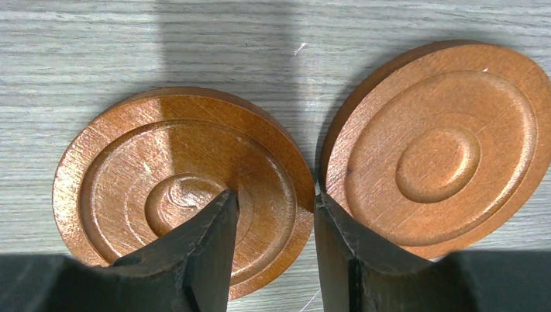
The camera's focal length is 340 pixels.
From the look of it, point (403, 140) is 0.142 m from the camera.
Looking at point (294, 140) and point (200, 280), the one further back is point (294, 140).
The vector from point (403, 140) to point (89, 204) has a length of 0.135 m.
Seen from the camera, point (434, 135) lies at a depth of 0.144 m.
The distance from the camera to point (89, 204) comes out to 0.140 m.
From where the picture was taken, point (542, 158) is about 0.154 m away.
